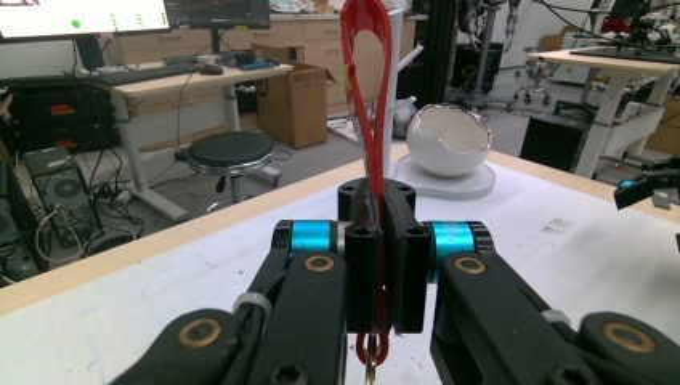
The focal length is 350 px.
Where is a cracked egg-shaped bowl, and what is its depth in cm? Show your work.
Position in the image: (456, 158)
Endpoints: (410, 127), (484, 157)
Size in the image = √((484 − 410)² + (157 − 127)²) = 80 px
True size ≈ 12.4 cm
Distance = focal length × true size ÷ size in the image = 350 × 12.4 ÷ 80 = 54.2 cm
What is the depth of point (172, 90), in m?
1.274
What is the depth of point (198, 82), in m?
1.344
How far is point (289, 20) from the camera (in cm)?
256.3
